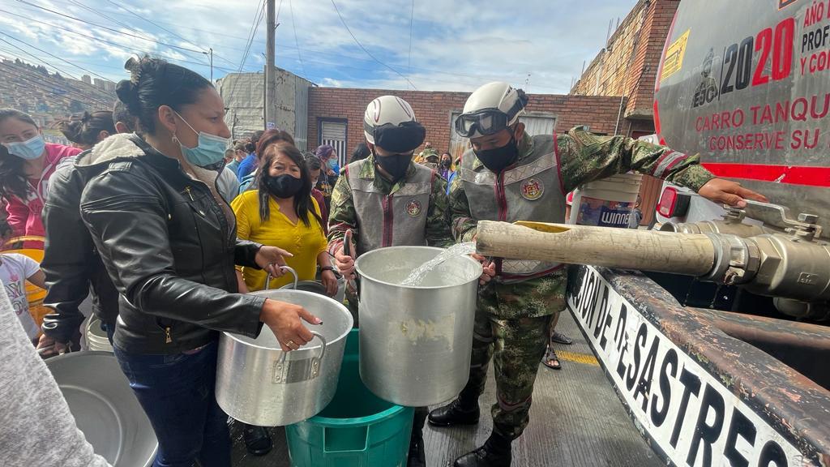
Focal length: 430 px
So which is further, the blue face mask near [204, 147] or the white helmet near [490, 109]?
a. the white helmet
b. the blue face mask
a
If I'm looking through this camera, how far away is the green plastic bucket near [352, 426]?
a. 120 centimetres
b. 79 centimetres
a
Depth check: which is nearer the camera, the large metal pot near [415, 325] or the camouflage trousers near [513, 344]?
a. the large metal pot
b. the camouflage trousers
a
Looking at this photo, what's the depth of the white plastic bucket near [606, 201]?
a. 160 centimetres
b. 282 centimetres
c. 496 centimetres
d. 91 centimetres
a
Estimate how far from the lens the spot at pixel [626, 154] is.
a. 230 centimetres
b. 529 centimetres
c. 349 centimetres
d. 152 centimetres
d
Looking at this photo, what's the depth of the spot at pixel [798, 0]?
a. 75 centimetres
b. 108 centimetres
c. 52 centimetres
b
230 centimetres: is the spot at pixel [795, 91] farther than that from the camera?
a. Yes
b. No
b
Can you measure the large metal pot near [415, 325] to the white plastic bucket near [606, 201]?
a. 155 centimetres
b. 52 centimetres
c. 89 centimetres
c
